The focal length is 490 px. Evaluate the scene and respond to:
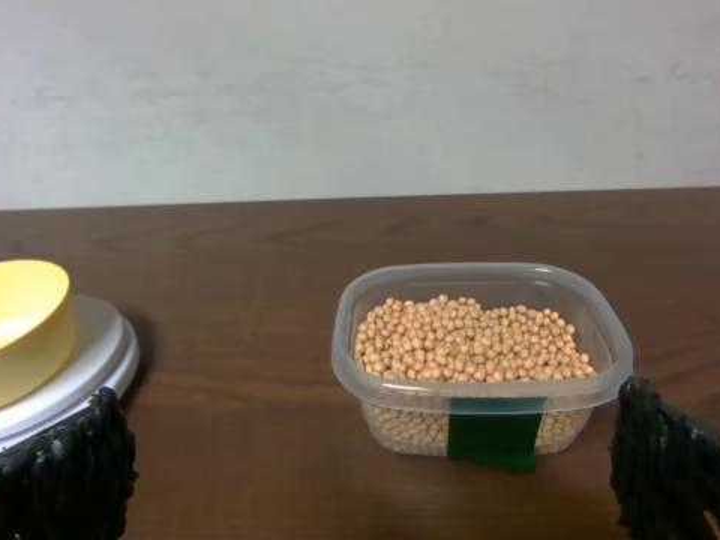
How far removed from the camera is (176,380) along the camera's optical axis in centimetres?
35.7

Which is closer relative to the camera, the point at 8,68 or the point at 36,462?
the point at 36,462

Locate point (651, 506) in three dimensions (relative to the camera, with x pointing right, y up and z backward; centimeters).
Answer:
(4.6, -3.7, -7.6)

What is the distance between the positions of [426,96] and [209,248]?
0.295 metres

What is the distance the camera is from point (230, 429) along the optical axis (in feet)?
1.027

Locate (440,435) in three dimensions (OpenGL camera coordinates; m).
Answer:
(0.044, -0.090, -0.263)

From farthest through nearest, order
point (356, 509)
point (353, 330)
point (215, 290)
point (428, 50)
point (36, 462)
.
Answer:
point (428, 50), point (215, 290), point (353, 330), point (356, 509), point (36, 462)

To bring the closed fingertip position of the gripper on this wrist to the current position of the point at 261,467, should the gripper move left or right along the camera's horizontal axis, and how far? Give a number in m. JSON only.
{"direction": "left", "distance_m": 0.058}

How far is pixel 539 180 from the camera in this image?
58.9 cm

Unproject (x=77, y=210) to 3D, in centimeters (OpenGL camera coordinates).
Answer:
(-38.0, 8.0, -65.3)

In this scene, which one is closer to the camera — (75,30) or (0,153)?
(75,30)

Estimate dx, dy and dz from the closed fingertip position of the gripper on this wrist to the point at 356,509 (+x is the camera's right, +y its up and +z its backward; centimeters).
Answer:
(-0.2, -9.3, -16.4)

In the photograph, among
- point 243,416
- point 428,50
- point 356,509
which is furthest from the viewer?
point 428,50

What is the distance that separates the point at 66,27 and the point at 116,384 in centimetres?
43.2

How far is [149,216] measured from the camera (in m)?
0.618

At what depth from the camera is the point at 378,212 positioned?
1.883 feet

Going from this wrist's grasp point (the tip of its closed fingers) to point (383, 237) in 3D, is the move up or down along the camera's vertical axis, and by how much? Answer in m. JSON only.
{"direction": "up", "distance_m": 0.069}

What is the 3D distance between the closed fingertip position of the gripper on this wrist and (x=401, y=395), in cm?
14.8

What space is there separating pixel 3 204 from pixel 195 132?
0.296 metres

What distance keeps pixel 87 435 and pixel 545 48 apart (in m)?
0.559

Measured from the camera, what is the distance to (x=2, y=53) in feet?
1.798

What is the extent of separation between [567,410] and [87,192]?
0.626 meters

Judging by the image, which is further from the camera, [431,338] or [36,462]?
[431,338]

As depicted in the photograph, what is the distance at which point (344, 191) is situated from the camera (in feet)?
2.009

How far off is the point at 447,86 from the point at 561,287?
316mm

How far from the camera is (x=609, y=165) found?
57.3 centimetres

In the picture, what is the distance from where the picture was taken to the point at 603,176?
580mm
